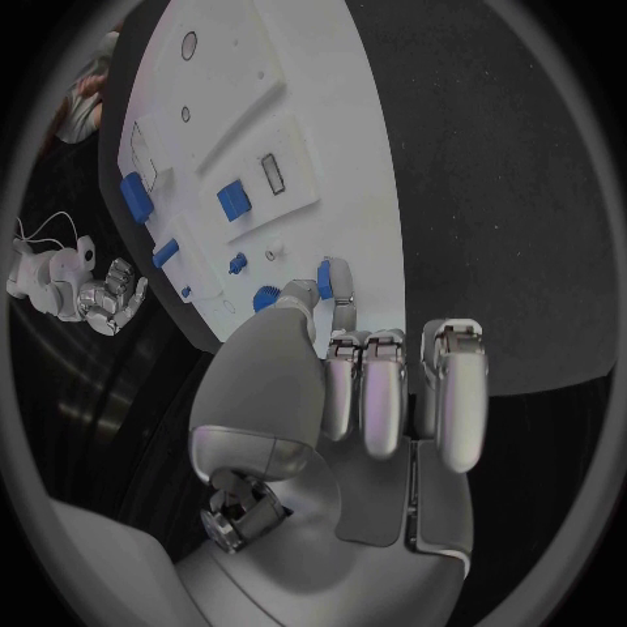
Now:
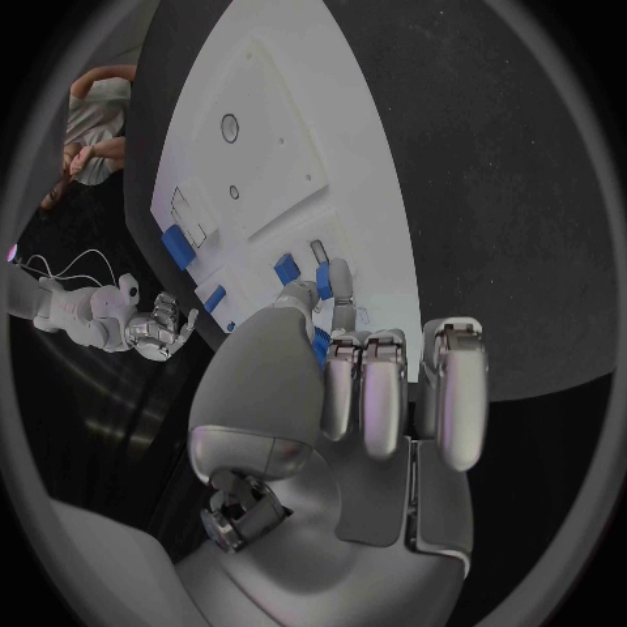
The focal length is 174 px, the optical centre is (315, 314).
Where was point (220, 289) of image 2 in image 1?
[172, 242]
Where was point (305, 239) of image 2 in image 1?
[255, 156]
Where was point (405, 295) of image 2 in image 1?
[384, 235]
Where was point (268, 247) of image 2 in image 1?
[217, 176]
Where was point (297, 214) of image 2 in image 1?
[249, 130]
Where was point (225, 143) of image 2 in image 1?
[183, 62]
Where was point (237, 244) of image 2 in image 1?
[189, 184]
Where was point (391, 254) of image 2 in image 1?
[364, 171]
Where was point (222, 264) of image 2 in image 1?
[177, 213]
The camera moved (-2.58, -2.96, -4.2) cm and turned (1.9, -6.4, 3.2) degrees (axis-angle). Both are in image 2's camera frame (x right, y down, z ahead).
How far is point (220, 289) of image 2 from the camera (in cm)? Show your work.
Match in image 1: (172, 242)
Lens distortion: too large to triangulate
Depth: about 24.2 cm
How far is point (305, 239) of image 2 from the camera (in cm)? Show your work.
Match in image 1: (255, 156)
Lens distortion: too large to triangulate
Depth: about 14.8 cm
